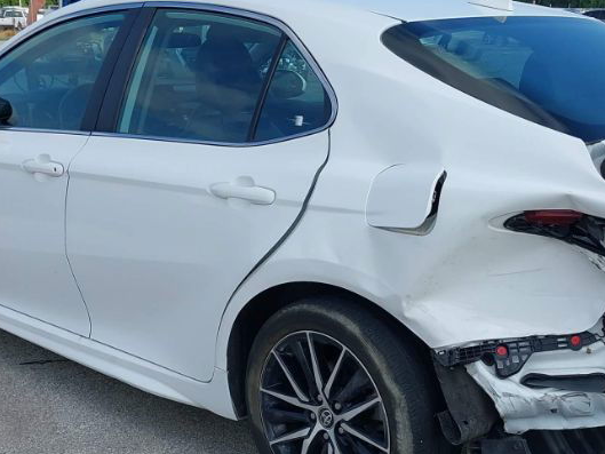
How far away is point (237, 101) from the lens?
3.47 meters

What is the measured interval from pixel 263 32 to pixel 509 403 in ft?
5.00

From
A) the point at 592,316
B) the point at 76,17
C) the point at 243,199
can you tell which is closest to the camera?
the point at 592,316

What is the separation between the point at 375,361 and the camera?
2.95 metres

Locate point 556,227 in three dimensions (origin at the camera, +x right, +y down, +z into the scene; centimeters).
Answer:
(67, 0, 267)

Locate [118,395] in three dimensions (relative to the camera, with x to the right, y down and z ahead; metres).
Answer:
(-0.80, 0.73, 4.47)

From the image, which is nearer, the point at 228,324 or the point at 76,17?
the point at 228,324

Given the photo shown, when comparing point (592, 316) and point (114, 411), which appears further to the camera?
point (114, 411)

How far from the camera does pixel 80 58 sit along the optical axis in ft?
13.6

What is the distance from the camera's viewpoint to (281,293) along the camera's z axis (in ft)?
10.8

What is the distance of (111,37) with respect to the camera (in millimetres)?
3997

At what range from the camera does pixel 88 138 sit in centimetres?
390

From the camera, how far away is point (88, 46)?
162 inches

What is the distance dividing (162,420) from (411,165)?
72.5 inches

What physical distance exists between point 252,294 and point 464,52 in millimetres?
1011

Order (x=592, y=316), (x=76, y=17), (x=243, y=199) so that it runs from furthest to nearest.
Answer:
(x=76, y=17) > (x=243, y=199) > (x=592, y=316)

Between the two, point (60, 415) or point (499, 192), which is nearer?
point (499, 192)

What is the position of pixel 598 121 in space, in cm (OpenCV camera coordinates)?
(85, -30, 293)

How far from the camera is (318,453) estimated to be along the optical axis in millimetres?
3286

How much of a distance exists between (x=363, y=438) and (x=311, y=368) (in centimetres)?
27

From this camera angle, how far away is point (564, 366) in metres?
2.68

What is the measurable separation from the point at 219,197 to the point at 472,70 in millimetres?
892

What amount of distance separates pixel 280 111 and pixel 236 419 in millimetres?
1059
